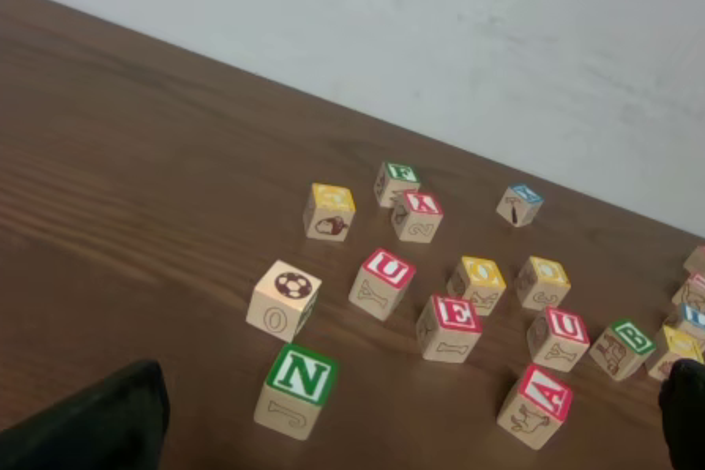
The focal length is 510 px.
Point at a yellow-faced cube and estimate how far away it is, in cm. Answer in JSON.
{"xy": [478, 286], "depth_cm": 36.6}
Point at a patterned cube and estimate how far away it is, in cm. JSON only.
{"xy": [555, 335], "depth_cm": 34.9}
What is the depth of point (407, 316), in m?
0.358
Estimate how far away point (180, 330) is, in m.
0.283
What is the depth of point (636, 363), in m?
0.374
